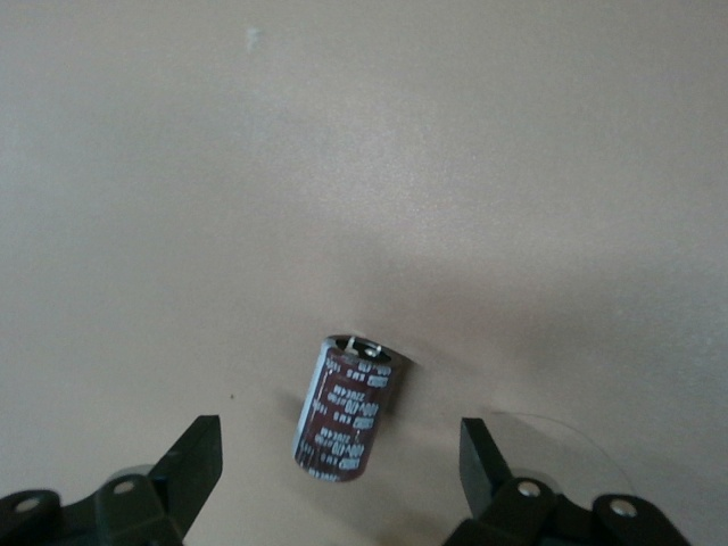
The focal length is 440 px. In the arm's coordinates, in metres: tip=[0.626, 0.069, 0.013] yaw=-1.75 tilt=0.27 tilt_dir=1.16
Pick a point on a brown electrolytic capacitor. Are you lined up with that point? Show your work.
Brown electrolytic capacitor: at (357, 370)
Going straight down, the gripper lands at: (340, 444)
Offset right in the picture ≈ 0.010 m
Offset up in the picture ≈ 0.031 m
Picture right, in the arm's axes = (cos(yaw), sin(yaw)) = (cos(-1.75), sin(-1.75)) = (-0.178, -0.984)
Picture up, in the arm's axes = (-sin(yaw), cos(yaw)) = (0.984, -0.178)
Move = offset right × picture right + offset up × picture up = 0.010 × (-0.178, -0.984) + 0.031 × (0.984, -0.178) = (0.029, -0.015) m
Target = tip + move = (0.626, 0.069) + (0.029, -0.015) = (0.655, 0.054) m
Length of the move = √(0.029² + (-0.015)²) = 0.033 m
Lined up (within 0.02 m)? 0.033 ≥ 0.02, so no
